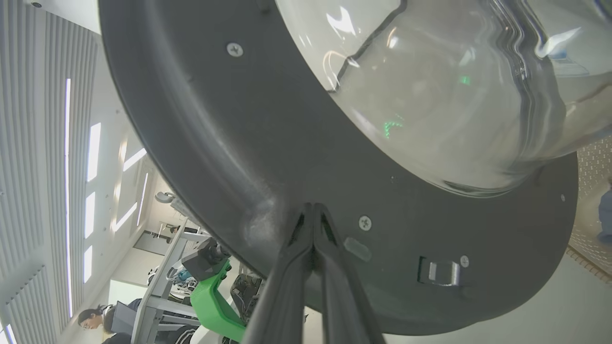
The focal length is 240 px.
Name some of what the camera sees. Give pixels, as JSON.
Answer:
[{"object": "person", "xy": [91, 317]}]

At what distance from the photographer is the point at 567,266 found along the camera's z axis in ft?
1.280
